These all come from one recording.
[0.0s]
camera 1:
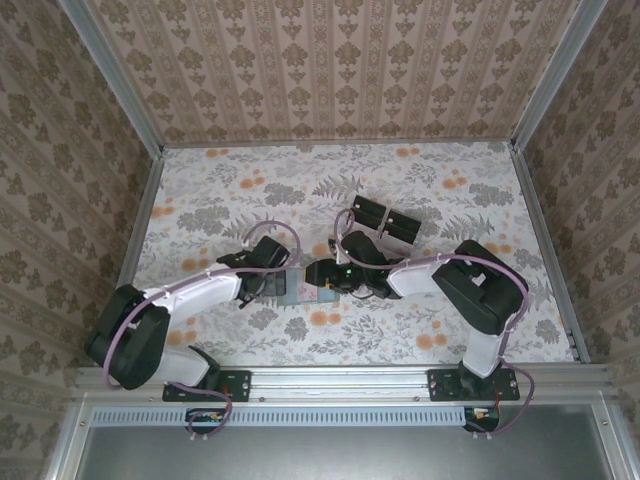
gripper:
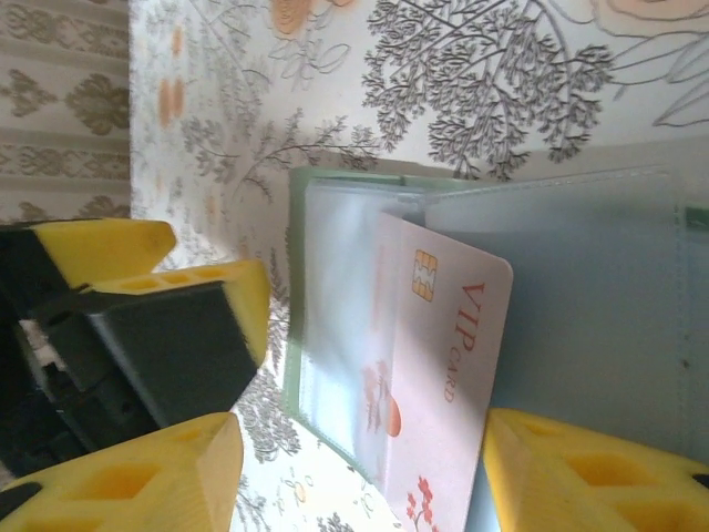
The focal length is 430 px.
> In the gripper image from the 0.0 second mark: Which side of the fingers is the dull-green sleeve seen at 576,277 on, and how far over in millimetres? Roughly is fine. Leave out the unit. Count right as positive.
45
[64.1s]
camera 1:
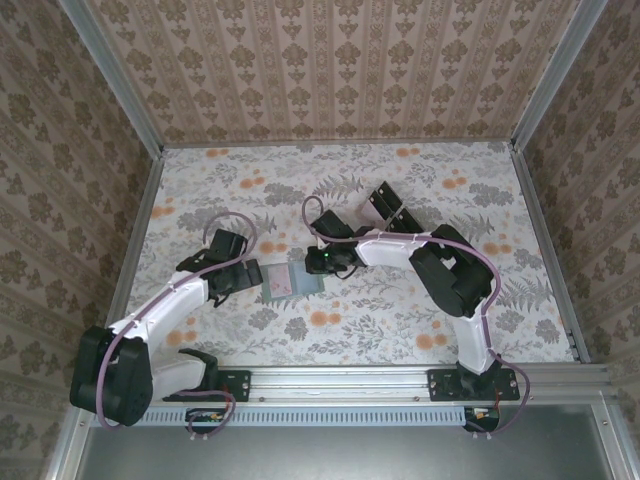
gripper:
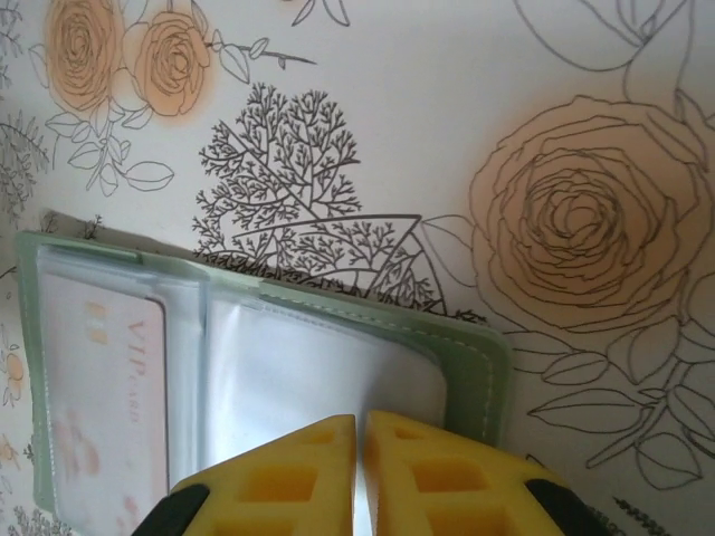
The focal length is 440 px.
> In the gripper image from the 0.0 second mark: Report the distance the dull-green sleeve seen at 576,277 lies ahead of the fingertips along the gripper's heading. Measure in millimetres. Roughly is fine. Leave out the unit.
10
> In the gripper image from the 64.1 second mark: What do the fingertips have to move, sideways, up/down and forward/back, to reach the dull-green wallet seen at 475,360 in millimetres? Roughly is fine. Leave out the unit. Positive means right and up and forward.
21, 20, -1
